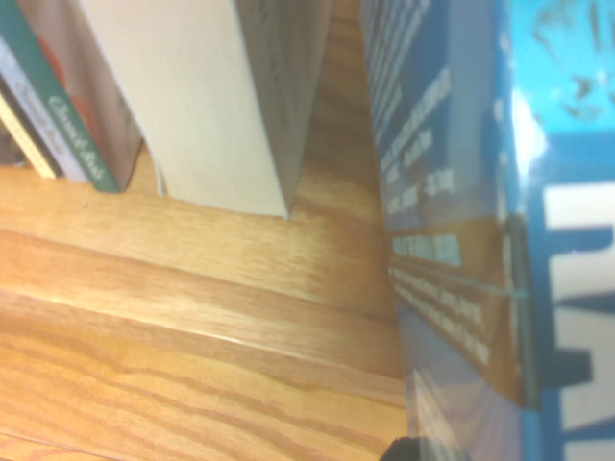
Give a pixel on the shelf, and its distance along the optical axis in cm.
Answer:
(193, 318), 17.6 cm

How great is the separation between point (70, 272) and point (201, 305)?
4.1 cm

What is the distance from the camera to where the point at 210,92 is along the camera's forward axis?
0.511 feet

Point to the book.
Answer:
[480, 192]

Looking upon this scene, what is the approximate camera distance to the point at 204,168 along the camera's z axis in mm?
182

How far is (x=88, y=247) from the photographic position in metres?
0.183

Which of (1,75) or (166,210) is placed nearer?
(1,75)

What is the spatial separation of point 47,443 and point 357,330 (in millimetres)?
383

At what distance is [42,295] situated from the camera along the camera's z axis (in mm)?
172

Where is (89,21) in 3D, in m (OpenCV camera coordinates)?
(-0.053, -0.049, 0.143)

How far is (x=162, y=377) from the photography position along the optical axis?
50.3 centimetres

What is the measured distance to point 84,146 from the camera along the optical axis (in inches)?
6.92

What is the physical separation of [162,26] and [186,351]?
0.325 feet

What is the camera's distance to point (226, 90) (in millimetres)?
155

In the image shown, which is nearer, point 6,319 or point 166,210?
point 166,210

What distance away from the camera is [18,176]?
0.195 meters

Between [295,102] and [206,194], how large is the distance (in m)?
0.044

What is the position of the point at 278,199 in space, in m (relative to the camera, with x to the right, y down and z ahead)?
(-0.010, -0.008, 0.191)

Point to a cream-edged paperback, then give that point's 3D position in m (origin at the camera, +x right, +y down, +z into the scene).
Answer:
[203, 96], at (-0.028, -0.034, 0.157)
